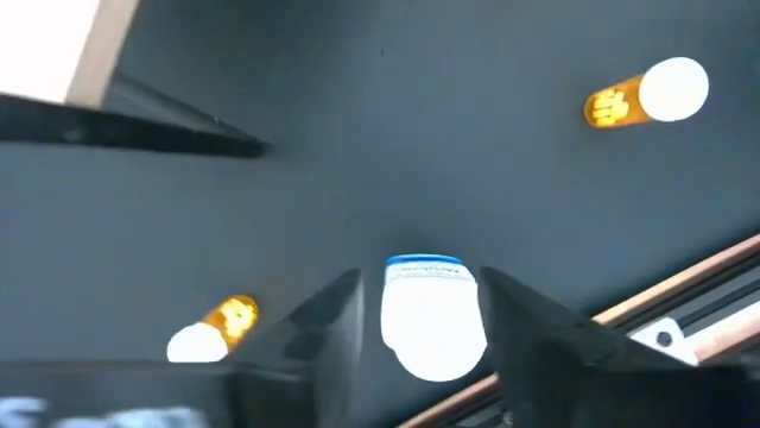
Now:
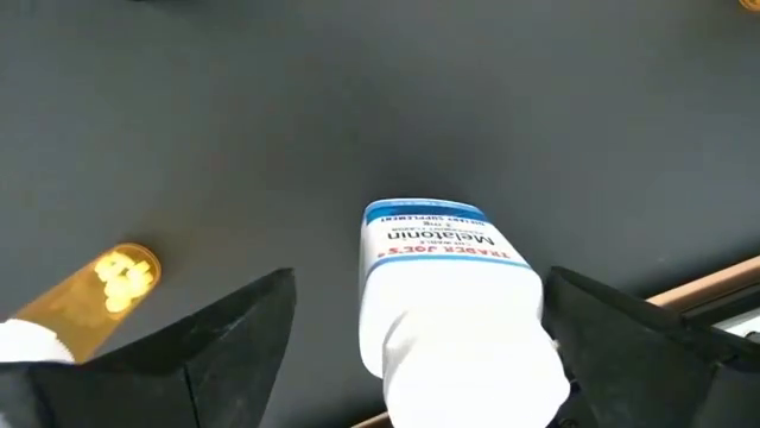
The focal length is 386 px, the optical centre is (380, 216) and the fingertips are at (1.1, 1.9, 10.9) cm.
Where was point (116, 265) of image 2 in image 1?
[234, 307]
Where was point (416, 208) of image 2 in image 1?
[418, 258]
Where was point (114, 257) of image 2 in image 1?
[232, 302]
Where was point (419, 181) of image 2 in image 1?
[419, 241]
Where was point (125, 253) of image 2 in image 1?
[238, 300]
